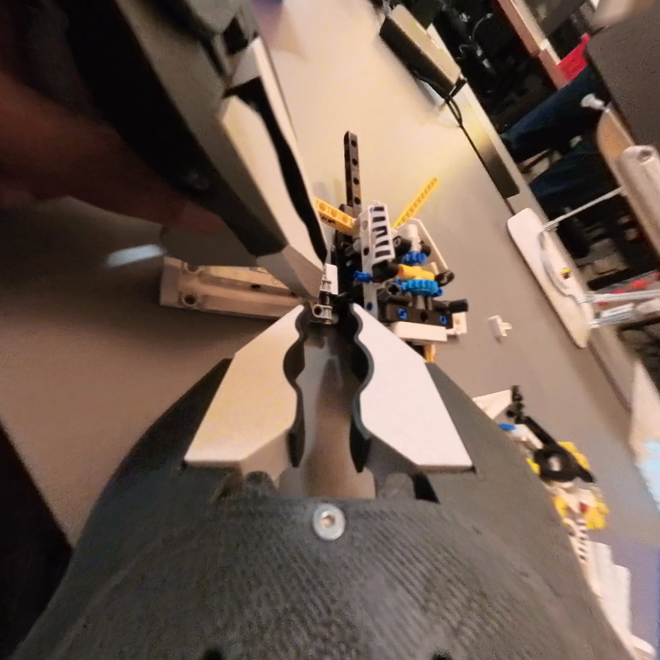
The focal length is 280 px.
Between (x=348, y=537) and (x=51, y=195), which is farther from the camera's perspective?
(x=51, y=195)

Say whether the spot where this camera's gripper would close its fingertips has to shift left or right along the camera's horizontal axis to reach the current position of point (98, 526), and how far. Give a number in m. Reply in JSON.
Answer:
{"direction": "left", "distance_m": 0.044}

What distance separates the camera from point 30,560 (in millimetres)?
86

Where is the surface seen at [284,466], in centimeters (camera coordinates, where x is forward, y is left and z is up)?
(7.5, 1.2, -3.7)

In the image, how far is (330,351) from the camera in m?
0.17

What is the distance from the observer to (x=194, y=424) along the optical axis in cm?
7.2

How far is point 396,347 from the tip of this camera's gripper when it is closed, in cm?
6.1

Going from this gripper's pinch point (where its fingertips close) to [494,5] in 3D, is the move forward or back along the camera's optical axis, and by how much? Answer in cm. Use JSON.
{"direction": "forward", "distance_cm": 108.9}

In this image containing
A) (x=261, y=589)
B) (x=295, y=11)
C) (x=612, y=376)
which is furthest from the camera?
(x=612, y=376)

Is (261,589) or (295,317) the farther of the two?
(295,317)

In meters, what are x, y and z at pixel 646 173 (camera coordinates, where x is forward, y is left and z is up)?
(0.291, -0.333, 0.165)

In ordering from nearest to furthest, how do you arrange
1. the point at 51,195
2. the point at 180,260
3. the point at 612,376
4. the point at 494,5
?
the point at 51,195, the point at 180,260, the point at 612,376, the point at 494,5

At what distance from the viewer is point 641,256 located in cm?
125.0

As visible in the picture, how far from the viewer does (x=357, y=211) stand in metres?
0.20

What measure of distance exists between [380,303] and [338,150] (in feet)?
0.60

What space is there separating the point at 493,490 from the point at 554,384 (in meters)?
0.36

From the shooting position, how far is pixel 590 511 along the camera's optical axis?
273mm

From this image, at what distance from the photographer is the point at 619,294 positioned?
419mm

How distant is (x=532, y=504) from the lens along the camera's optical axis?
0.184 feet

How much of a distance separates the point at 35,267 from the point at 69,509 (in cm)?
9.1

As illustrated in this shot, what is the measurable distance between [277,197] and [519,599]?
0.11 meters

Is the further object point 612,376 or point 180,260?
point 612,376

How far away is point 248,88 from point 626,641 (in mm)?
457

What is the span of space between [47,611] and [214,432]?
36mm

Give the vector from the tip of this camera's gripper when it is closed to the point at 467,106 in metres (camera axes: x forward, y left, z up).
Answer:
(0.355, -0.252, 0.396)

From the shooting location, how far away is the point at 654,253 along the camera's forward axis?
1.19 metres

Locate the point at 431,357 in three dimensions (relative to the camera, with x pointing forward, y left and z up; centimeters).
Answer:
(16.0, -5.9, -1.6)
